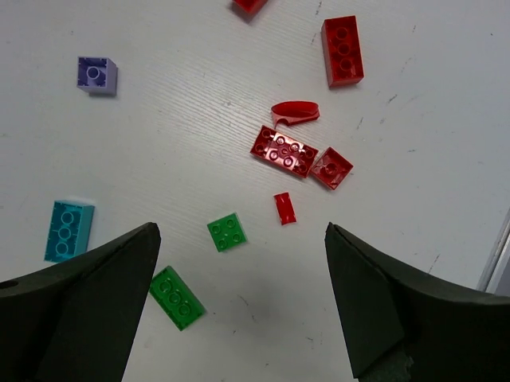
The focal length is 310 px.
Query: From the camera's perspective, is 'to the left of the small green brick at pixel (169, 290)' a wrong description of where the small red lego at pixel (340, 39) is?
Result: Yes
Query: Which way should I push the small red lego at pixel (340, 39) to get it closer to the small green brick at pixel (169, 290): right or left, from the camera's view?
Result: Left
